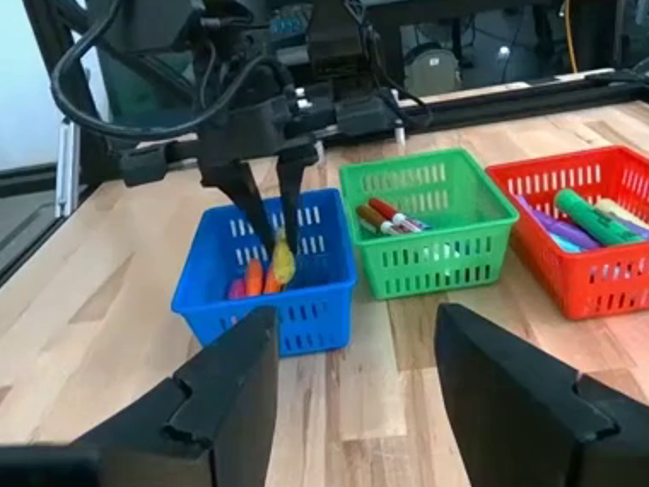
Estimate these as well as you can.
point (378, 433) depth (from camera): 0.295 m.
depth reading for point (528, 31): 2.686 m.
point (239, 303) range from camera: 0.322 m.
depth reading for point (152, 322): 0.425 m.
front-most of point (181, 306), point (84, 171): Point (181, 306).
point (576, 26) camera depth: 2.002 m.
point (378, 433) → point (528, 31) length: 2.807 m.
